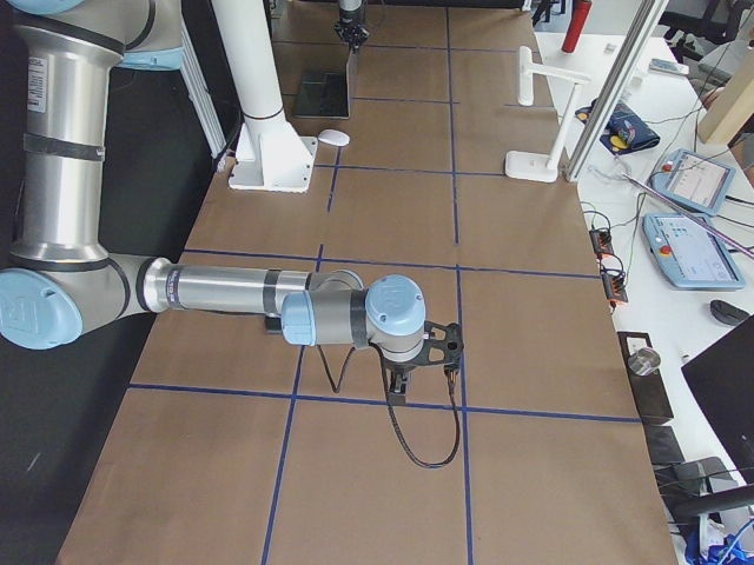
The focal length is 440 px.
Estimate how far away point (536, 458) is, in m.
0.945
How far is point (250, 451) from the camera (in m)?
0.955
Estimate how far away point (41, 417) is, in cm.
89.2
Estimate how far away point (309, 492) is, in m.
0.910
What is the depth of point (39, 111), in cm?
54.1
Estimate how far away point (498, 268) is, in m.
1.236
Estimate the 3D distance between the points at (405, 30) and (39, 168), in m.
1.888
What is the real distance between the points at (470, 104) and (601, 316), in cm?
97.9
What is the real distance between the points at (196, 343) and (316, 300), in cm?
65.6
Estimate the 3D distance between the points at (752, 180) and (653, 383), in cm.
106.6
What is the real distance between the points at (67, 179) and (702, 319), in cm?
154.1
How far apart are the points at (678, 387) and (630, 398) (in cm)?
22.4
